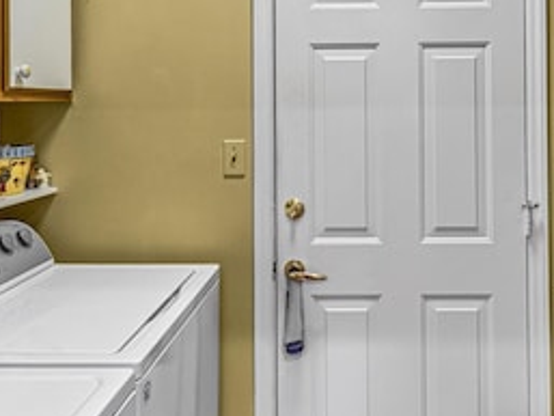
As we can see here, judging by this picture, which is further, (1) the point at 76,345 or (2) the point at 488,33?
(2) the point at 488,33

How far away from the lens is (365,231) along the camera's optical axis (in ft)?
7.31

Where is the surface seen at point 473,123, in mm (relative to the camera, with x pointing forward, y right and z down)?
(2118, 636, -273)

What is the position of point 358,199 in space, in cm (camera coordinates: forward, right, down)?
(221, 27, -3)

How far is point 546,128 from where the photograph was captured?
2.07m

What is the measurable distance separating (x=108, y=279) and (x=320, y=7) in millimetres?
1057

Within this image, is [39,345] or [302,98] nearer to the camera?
[39,345]

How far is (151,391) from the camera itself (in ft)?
5.17

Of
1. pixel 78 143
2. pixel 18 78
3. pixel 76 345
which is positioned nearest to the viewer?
pixel 76 345

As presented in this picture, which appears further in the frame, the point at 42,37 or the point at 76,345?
the point at 42,37

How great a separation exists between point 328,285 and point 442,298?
0.38 meters

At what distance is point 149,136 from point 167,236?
0.33m

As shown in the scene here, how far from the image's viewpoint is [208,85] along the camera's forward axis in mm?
2275

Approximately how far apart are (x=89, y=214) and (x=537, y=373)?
1.56 metres

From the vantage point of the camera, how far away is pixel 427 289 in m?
2.21

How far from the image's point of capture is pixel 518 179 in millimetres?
2115

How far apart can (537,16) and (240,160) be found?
107cm

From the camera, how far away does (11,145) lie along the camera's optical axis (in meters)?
2.38

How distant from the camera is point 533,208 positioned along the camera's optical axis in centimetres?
211

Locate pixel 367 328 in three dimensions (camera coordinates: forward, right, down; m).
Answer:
(2.26, 0.31, 0.39)

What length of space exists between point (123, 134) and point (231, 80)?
40cm

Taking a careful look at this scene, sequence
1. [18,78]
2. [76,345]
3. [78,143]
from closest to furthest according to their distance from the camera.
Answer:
[76,345] → [18,78] → [78,143]

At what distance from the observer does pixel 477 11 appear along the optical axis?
2072 millimetres
